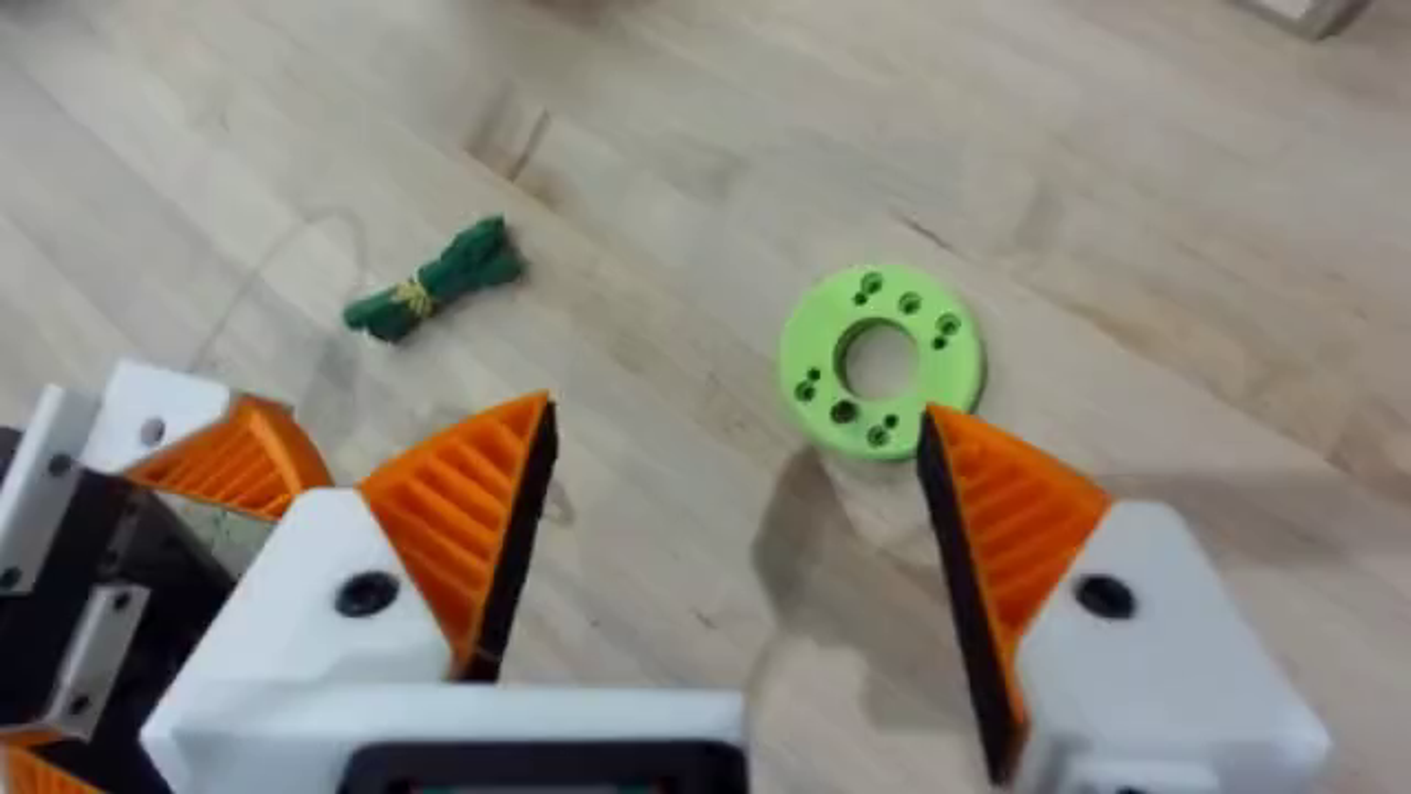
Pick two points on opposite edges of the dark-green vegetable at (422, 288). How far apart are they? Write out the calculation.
Real size ≈ 10.0 cm
Edges: (348, 327), (513, 242)
Apparent size = sqrt((513 - 348)^2 + (327 - 242)^2) = 186 px
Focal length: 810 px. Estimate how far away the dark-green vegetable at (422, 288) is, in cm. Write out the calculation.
Depth = focal length * real size / apparent size = 810 * 10.0 / 186 = 43.5 cm
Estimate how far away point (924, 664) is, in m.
0.351
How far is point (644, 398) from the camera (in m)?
0.407
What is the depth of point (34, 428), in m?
0.271
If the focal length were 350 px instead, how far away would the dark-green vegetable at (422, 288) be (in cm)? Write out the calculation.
Depth = focal length * real size / apparent size = 350 * 10.0 / 186 = 18.8 cm
